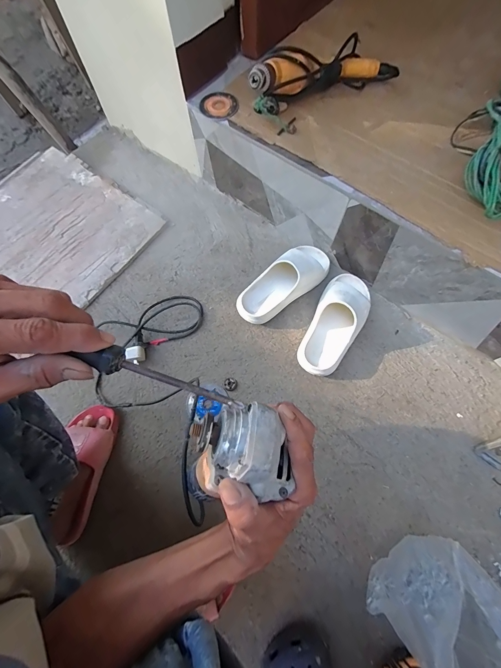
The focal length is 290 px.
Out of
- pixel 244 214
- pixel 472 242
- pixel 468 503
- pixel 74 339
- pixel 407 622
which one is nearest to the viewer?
pixel 74 339

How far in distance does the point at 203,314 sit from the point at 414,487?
1.880 feet

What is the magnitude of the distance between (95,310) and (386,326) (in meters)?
0.702

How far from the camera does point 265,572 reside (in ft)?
1.717

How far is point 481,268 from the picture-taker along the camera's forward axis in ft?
1.599

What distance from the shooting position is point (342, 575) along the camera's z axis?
1.684ft

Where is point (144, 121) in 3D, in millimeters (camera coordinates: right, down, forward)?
(-365, -730, 984)

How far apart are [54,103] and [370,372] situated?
5.200 feet

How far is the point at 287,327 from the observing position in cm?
68.4

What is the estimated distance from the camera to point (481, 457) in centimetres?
57.6

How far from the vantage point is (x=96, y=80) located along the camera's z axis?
2.919 ft

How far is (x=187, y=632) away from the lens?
0.831ft

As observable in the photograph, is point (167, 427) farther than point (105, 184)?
No

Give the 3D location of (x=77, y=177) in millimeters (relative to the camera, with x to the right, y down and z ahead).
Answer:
(-495, -449, 820)

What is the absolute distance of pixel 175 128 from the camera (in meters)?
1.023

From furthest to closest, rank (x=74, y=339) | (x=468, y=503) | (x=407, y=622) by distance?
1. (x=468, y=503)
2. (x=407, y=622)
3. (x=74, y=339)

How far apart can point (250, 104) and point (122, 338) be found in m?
0.576

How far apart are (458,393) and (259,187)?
25.88 inches

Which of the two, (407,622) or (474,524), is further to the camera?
(474,524)

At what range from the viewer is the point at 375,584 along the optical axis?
1.635 ft

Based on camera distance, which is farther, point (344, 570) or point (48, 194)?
point (48, 194)

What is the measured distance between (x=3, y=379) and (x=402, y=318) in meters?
0.731

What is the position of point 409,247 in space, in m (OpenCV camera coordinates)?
(0.305, -0.167, 0.551)
